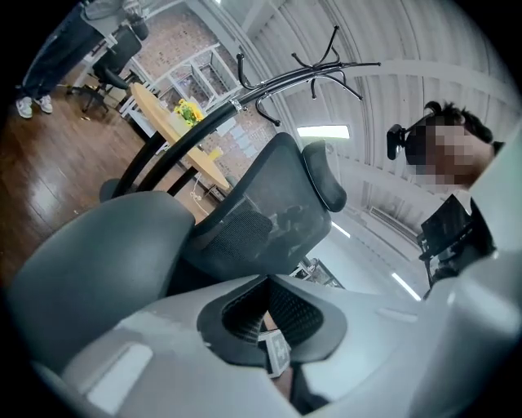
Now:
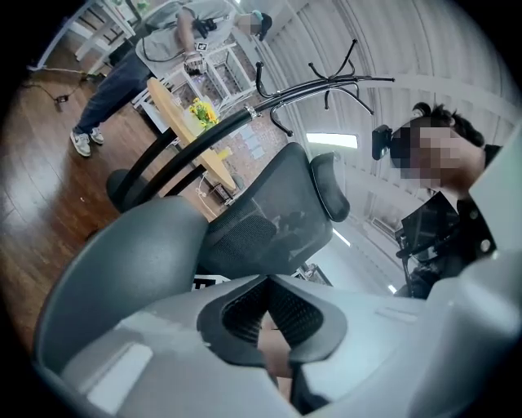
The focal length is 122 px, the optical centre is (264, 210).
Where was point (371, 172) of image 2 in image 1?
[365, 162]
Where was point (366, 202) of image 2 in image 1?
[363, 191]
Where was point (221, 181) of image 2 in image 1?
[215, 182]
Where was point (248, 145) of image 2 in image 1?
[239, 145]
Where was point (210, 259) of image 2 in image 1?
[204, 258]
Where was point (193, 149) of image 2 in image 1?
[179, 148]
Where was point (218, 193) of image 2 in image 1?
[214, 195]
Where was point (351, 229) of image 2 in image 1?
[349, 220]
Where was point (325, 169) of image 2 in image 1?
[317, 158]
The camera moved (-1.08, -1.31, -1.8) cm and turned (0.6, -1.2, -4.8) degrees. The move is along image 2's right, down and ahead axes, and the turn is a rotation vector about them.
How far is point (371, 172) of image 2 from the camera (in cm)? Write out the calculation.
Match in image 1: (365, 162)
Lens distortion: too large to triangulate
Depth by eye ~ 175.8 cm
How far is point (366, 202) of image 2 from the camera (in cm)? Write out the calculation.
Match in image 1: (363, 191)
Lens distortion: too large to triangulate
Depth by eye ~ 218.6 cm
